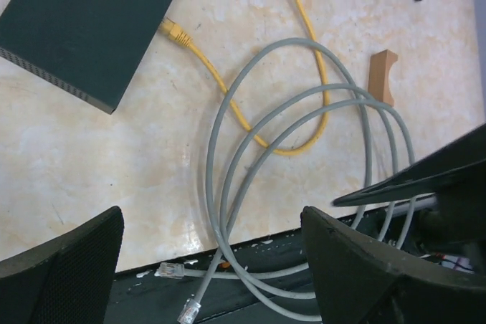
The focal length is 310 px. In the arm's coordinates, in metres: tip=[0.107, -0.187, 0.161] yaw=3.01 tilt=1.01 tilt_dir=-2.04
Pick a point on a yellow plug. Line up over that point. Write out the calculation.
Yellow plug: pixel (170, 28)
Going straight down, the gripper lands at: (134, 201)
Offset right in the image ≈ 0.025 m
Offset up in the image ≈ 0.161 m
Image right, in the arm's axes = (cos(yaw), sin(yaw)) = (cos(3.01), sin(3.01)) = (-0.991, 0.131)
Image up, in the arm's axes = (-sin(yaw), cos(yaw)) = (-0.131, -0.991)
Move = offset right * image right + offset up * image up = 0.025 * (-0.991, 0.131) + 0.161 * (-0.131, -0.991) = (-0.046, -0.156) m
New position = tip + move = (0.107, -0.187) + (-0.046, -0.156) = (0.061, -0.343) m
Length of the move = sqrt((-0.046)^2 + (-0.156)^2) = 0.163 m
Lined up before moving (within 0.02 m)? 0.163 >= 0.02, so no
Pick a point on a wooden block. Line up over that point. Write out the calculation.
Wooden block: pixel (383, 59)
Going straight down, the gripper lands at: (134, 201)
Offset right in the image ≈ 0.331 m
Offset up in the image ≈ 0.191 m
Image right, in the arm's axes = (cos(yaw), sin(yaw)) = (cos(3.01), sin(3.01)) = (-0.991, 0.131)
Image up, in the arm's axes = (-sin(yaw), cos(yaw)) = (-0.131, -0.991)
Move = offset right * image right + offset up * image up = 0.331 * (-0.991, 0.131) + 0.191 * (-0.131, -0.991) = (-0.353, -0.146) m
New position = tip + move = (0.107, -0.187) + (-0.353, -0.146) = (-0.246, -0.333) m
Length of the move = sqrt((-0.353)^2 + (-0.146)^2) = 0.382 m
Lined up before moving (within 0.02 m)? 0.382 >= 0.02, so no
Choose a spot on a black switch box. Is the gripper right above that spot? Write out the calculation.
Black switch box: pixel (77, 41)
Going straight down, the gripper lands at: (134, 201)
Offset right in the image ≈ -0.054 m
Offset up in the image ≈ 0.128 m
Image right, in the arm's axes = (cos(yaw), sin(yaw)) = (cos(3.01), sin(3.01)) = (-0.991, 0.131)
Image up, in the arm's axes = (-sin(yaw), cos(yaw)) = (-0.131, -0.991)
Move = offset right * image right + offset up * image up = -0.054 * (-0.991, 0.131) + 0.128 * (-0.131, -0.991) = (0.037, -0.134) m
New position = tip + move = (0.107, -0.187) + (0.037, -0.134) = (0.144, -0.321) m
Length of the move = sqrt(0.037^2 + (-0.134)^2) = 0.139 m
Lined up (within 0.02 m)? 0.139 >= 0.02, so no
